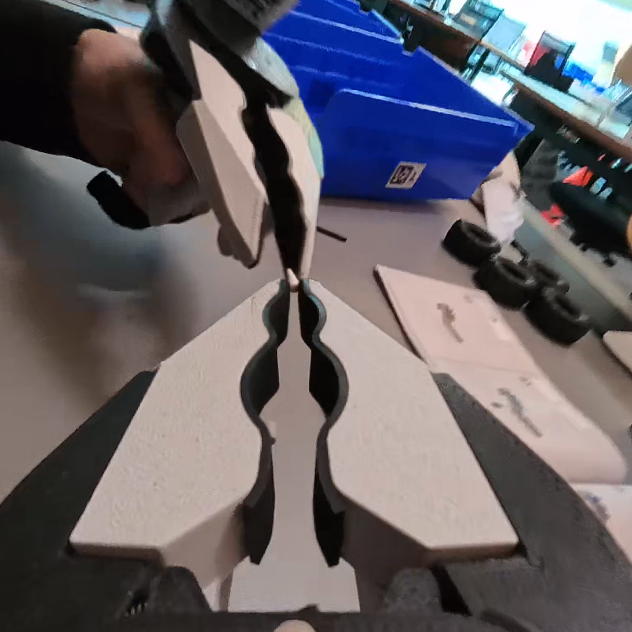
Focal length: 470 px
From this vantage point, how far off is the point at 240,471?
Around 2.9 in.
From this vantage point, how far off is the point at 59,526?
Around 2.5 in.
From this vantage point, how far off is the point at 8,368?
Around 7.7 in.
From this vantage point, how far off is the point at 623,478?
Around 12.5 in.
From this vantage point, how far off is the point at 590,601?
Around 2.3 in.
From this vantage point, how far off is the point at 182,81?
Around 6.9 in.
